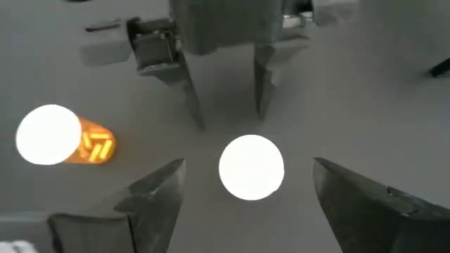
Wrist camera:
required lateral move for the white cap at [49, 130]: left
